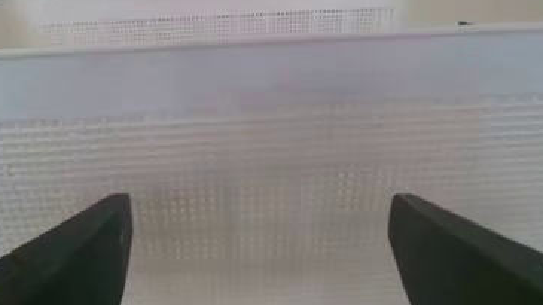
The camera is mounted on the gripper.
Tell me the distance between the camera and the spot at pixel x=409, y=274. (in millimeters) 102
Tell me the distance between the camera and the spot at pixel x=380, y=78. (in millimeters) 114
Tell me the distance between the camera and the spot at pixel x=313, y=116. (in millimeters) 119
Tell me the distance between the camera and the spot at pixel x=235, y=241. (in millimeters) 133
